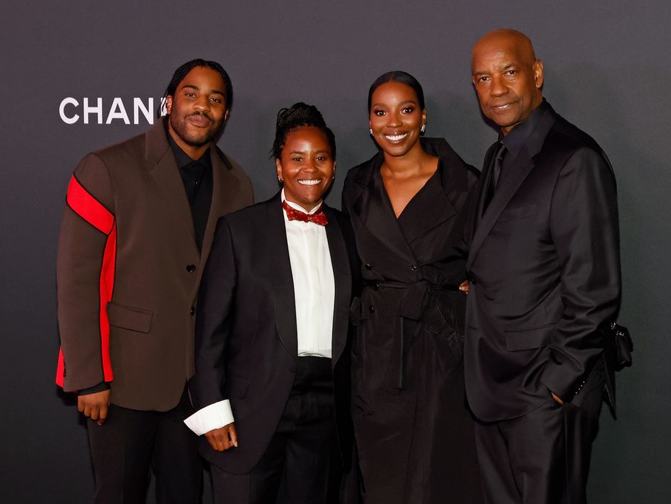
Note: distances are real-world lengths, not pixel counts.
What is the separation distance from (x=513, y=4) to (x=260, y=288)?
1.61 metres

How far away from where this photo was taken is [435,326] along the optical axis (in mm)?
2683

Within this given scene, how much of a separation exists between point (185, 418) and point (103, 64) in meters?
1.68

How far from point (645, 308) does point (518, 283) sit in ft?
3.19

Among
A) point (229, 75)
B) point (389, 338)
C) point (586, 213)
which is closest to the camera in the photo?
point (586, 213)

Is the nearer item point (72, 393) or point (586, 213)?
point (586, 213)

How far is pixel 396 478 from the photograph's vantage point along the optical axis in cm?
279

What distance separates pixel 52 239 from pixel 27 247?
12 centimetres

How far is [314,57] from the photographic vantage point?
3340 millimetres

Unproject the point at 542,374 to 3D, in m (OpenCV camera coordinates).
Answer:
(0.63, 0.37, 2.29)

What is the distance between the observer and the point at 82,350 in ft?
8.64

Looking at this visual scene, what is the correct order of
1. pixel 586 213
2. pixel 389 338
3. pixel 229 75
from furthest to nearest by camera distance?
pixel 229 75 > pixel 389 338 > pixel 586 213

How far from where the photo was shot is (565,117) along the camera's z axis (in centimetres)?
310

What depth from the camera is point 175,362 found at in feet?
9.19

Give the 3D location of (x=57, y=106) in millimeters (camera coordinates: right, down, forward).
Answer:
(-1276, -671, 3507)

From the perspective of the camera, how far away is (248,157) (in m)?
3.44

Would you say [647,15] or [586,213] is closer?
[586,213]

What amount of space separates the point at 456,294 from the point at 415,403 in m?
0.42

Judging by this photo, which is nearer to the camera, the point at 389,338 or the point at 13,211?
the point at 389,338

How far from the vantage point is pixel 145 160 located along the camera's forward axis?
2.80 m

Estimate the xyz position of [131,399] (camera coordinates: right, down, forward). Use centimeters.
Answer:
(-74, 53, 275)

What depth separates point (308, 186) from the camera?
2602 mm

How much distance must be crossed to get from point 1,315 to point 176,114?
4.78 feet
